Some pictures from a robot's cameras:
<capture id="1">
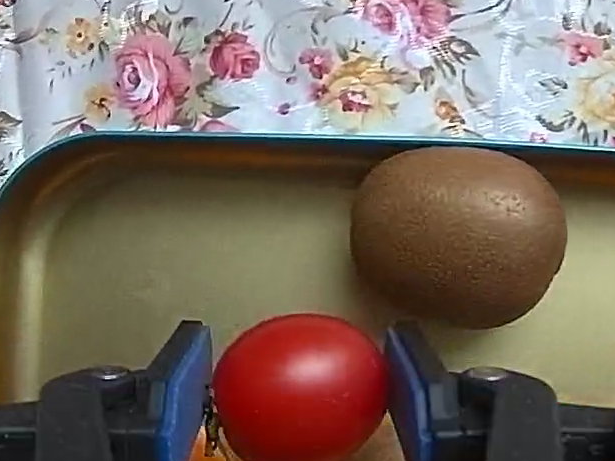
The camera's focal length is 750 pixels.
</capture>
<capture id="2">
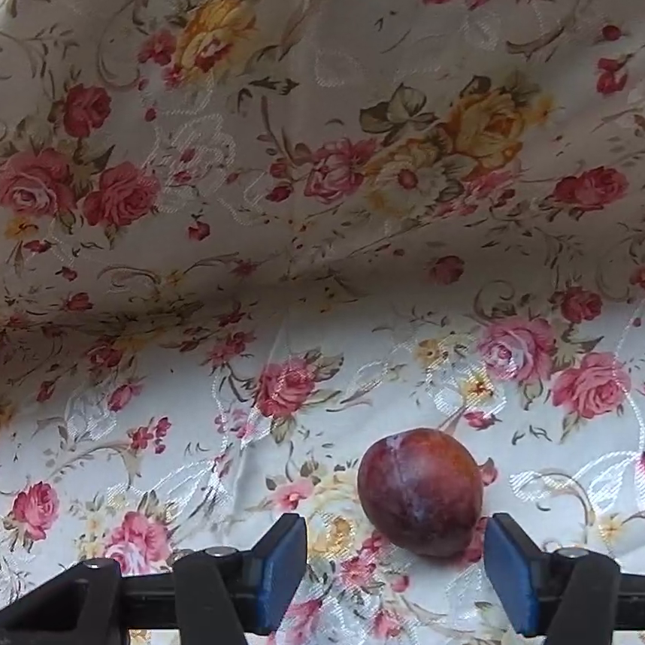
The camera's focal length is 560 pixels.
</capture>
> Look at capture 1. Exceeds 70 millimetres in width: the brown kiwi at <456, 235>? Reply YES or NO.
NO
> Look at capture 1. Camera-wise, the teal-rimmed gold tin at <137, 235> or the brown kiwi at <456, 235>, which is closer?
the brown kiwi
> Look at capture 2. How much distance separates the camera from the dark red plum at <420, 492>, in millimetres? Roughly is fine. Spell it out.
one hundred fifty-six millimetres
